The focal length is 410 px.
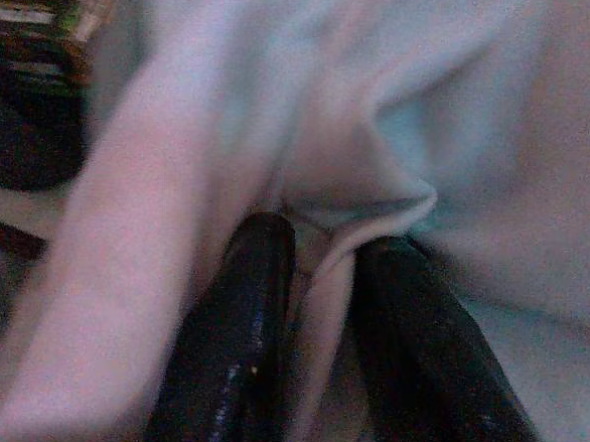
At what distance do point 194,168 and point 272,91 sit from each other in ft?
0.086

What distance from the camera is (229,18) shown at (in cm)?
8.7

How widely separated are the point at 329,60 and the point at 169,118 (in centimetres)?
3.6

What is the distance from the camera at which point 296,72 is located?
0.089 metres

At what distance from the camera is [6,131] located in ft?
2.765

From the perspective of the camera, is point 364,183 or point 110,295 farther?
point 364,183

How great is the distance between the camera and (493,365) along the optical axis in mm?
61

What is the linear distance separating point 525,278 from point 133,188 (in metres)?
0.072

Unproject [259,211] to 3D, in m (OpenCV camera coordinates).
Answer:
(-0.008, -0.002, 0.094)

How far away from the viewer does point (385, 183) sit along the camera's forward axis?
3.21 inches

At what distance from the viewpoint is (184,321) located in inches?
2.51

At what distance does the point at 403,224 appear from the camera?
0.267 ft

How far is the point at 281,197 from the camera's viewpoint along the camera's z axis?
0.095m

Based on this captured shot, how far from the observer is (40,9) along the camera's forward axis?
695 mm

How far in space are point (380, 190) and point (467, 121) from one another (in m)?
0.021

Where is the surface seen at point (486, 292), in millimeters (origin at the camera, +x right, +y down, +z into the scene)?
(38, 14, 80)

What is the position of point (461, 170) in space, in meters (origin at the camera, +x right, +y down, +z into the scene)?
(0.033, -0.010, 0.081)

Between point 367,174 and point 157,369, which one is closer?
point 157,369

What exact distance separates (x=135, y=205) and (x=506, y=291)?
0.227 ft

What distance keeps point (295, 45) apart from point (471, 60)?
0.037m
